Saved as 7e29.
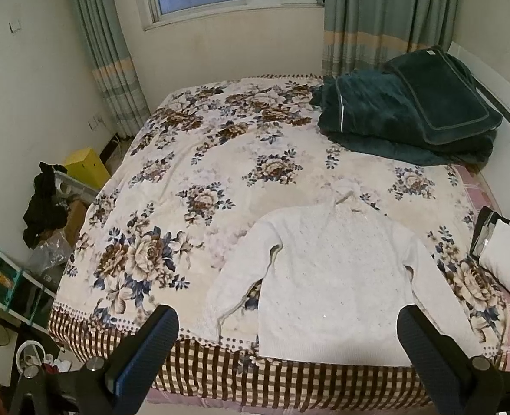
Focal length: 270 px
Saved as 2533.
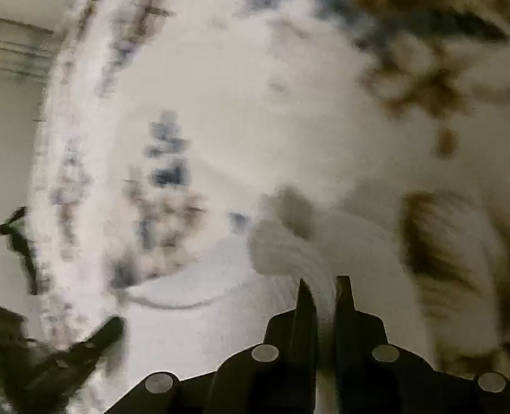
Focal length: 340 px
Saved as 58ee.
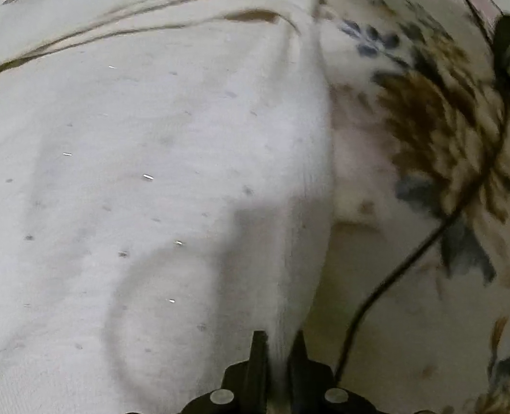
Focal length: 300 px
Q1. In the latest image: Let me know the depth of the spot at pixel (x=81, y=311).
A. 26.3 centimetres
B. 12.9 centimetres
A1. B. 12.9 centimetres

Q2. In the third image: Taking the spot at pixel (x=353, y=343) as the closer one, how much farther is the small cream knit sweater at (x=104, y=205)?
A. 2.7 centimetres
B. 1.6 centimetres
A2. A. 2.7 centimetres

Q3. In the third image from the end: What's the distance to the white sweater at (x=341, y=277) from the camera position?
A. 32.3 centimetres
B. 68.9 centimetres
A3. B. 68.9 centimetres

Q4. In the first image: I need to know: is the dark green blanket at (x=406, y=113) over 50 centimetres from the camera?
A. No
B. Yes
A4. B. Yes

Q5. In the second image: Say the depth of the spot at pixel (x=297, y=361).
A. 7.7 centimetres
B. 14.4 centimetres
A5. A. 7.7 centimetres

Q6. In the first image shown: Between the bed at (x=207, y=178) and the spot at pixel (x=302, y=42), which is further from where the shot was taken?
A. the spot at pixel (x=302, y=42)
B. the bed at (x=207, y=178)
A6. A. the spot at pixel (x=302, y=42)

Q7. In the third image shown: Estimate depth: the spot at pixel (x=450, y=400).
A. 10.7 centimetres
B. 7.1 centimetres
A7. A. 10.7 centimetres

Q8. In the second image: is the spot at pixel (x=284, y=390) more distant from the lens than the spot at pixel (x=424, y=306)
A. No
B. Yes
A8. A. No

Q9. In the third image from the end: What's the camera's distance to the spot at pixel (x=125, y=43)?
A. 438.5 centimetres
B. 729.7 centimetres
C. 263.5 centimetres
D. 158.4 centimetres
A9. D. 158.4 centimetres

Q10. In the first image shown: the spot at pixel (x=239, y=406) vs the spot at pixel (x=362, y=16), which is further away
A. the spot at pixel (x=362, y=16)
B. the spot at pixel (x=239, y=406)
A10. A. the spot at pixel (x=362, y=16)

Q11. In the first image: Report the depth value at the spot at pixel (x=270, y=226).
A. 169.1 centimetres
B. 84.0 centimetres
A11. B. 84.0 centimetres

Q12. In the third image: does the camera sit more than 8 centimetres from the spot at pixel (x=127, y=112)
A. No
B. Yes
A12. B. Yes

